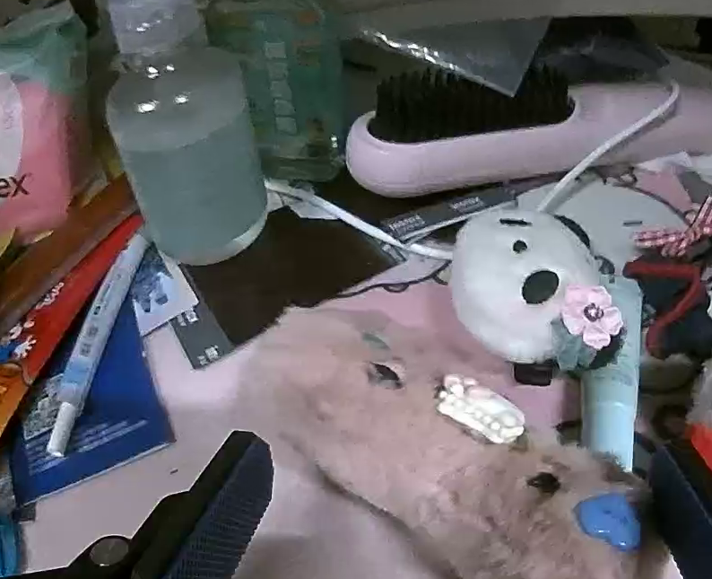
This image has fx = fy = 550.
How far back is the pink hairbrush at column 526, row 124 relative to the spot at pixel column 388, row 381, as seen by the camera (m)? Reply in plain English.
Around 0.081 m, I think.

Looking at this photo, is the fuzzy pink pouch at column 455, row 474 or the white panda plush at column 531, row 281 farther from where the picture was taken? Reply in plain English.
The more distant is the white panda plush.

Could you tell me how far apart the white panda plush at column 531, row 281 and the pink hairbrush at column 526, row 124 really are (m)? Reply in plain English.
They're about 0.086 m apart.

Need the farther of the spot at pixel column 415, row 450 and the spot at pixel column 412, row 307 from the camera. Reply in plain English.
Looks like the spot at pixel column 412, row 307.

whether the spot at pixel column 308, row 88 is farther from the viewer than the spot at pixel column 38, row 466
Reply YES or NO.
YES.

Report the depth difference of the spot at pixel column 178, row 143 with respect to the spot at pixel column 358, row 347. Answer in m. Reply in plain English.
Approximately 0.034 m.

